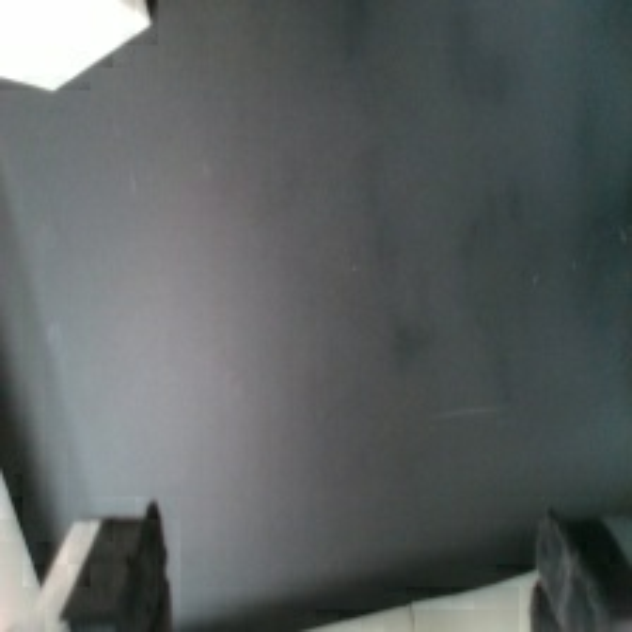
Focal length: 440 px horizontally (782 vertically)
**Give me the depth of the point at 12,517. (Unit: centimetres)**
around 18.3 centimeters

**Tell me how far into the scene the point at 520,410 sits, measured from the camera. (Unit: centimetres)**
around 16.1 centimeters

**I want to know how far the point at 38,331 is from the camera. (Unit: centimetres)**
around 16.4 centimeters

**The point at 60,427 is it farther from camera than the point at 554,77? Answer yes or no.**
yes

**What's the distance between the point at 554,77 and the point at 38,331? (Unit: centimetres)**
around 18.2 centimeters

